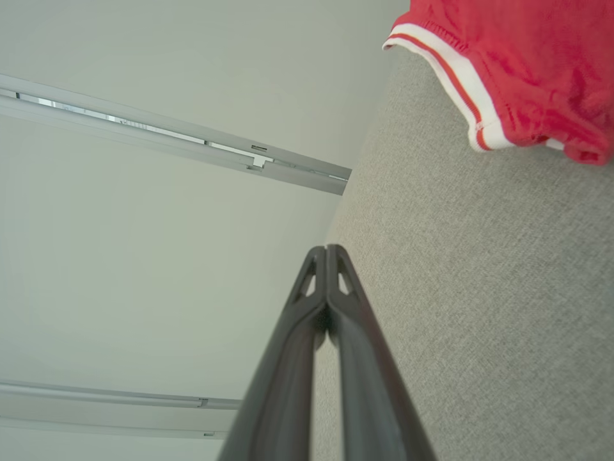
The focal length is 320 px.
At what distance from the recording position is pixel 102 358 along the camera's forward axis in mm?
916

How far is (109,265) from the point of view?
30.09 inches

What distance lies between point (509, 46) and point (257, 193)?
618 mm

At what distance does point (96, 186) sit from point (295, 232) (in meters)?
0.44

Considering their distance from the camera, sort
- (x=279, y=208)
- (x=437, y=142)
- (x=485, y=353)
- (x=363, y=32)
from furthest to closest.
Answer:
(x=279, y=208)
(x=363, y=32)
(x=437, y=142)
(x=485, y=353)

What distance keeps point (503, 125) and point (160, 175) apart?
2.196 ft

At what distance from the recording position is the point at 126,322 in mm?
859

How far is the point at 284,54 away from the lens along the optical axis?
586mm

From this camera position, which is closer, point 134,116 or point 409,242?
point 409,242

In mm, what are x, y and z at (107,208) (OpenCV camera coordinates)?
(-439, -48, 692)

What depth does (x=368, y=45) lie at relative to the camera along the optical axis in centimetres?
59.3

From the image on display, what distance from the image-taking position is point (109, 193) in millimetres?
677

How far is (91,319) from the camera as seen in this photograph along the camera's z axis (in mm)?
841

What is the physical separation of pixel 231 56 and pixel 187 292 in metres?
0.58

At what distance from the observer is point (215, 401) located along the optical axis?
108.5 centimetres

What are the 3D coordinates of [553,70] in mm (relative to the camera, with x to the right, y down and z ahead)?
(99, -64, 119)

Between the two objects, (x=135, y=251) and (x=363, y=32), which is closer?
(x=363, y=32)

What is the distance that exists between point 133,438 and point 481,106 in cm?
143.0

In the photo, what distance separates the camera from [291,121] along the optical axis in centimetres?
64.9

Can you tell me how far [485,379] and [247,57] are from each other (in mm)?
616

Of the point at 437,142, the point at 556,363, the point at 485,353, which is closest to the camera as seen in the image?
the point at 556,363

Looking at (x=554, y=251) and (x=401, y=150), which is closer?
(x=554, y=251)

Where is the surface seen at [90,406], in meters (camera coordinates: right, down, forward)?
(-0.718, 0.585, 1.026)
